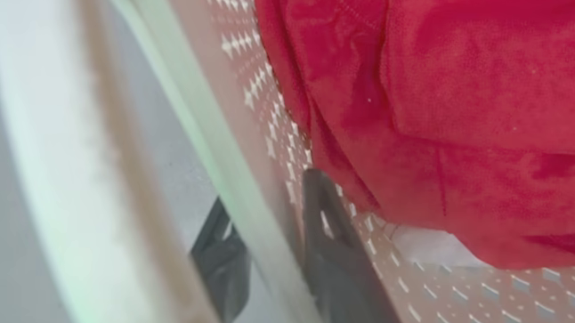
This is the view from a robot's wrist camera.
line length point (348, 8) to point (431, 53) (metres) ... 0.043
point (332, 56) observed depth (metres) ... 0.193
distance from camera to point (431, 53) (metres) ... 0.168
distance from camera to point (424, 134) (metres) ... 0.179
